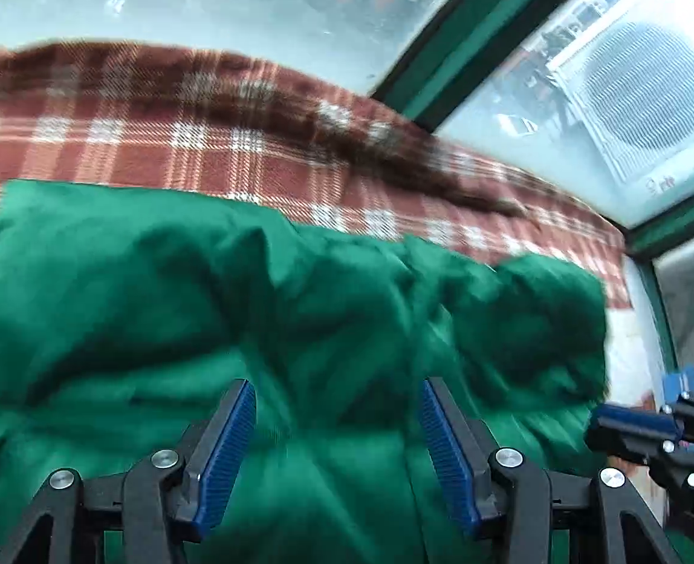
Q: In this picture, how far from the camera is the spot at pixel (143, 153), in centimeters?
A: About 19.3cm
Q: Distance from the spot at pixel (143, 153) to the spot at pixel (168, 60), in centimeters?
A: About 6.2cm
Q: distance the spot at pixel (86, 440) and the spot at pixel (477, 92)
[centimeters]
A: About 31.3cm
